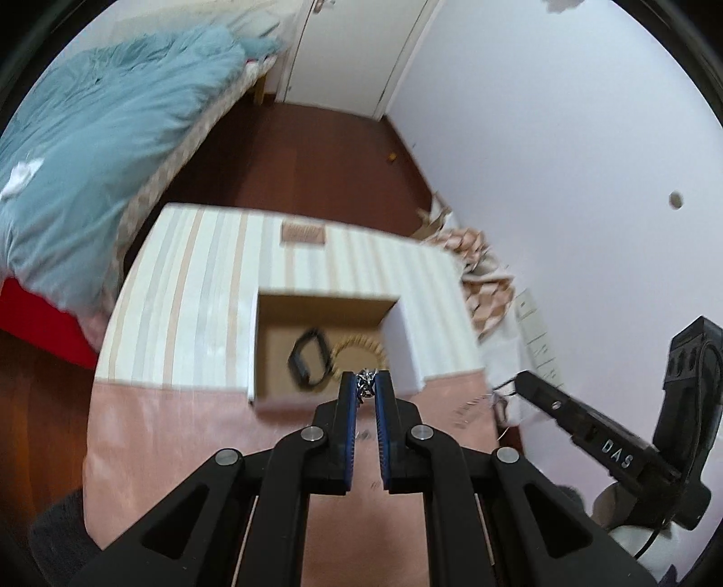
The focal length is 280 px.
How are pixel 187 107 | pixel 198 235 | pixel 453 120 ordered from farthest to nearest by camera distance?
pixel 453 120 → pixel 187 107 → pixel 198 235

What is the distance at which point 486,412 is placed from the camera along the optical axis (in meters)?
0.383

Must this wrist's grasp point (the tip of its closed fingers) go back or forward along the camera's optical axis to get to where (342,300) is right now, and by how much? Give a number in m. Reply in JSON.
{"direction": "forward", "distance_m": 0.199}

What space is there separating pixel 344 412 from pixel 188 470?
27.0 centimetres

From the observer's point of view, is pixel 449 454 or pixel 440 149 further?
pixel 440 149

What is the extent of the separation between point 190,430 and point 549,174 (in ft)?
3.634

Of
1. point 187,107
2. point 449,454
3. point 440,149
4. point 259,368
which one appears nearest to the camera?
point 449,454

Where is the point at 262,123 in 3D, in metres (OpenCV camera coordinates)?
(-0.668, -1.211, 1.467)

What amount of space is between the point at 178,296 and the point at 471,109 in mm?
1429

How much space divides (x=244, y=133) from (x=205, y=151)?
0.318 metres

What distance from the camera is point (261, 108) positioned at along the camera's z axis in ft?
5.256

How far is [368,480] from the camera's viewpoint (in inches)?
11.09

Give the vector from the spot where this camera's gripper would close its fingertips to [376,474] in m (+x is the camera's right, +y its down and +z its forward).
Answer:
(0.016, 0.166, 0.157)

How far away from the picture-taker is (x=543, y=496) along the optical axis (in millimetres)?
44

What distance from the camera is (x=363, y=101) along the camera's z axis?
1883 millimetres

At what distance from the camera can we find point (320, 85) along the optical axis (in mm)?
1691

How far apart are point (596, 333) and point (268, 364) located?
2.664 feet

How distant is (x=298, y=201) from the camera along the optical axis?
1.153m

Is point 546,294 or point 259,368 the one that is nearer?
point 259,368

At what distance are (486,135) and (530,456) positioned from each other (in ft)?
4.275

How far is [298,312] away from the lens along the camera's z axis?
1.104 ft

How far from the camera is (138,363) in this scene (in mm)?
253

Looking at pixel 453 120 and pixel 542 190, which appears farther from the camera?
pixel 453 120

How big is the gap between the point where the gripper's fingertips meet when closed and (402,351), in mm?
208

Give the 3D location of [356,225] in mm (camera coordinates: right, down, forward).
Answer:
(-29, -359, 1195)

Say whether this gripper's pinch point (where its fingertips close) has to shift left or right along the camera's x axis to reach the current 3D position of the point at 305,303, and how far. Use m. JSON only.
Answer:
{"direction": "left", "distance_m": 0.068}

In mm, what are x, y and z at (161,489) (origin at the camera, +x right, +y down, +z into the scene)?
(-221, 201, 192)
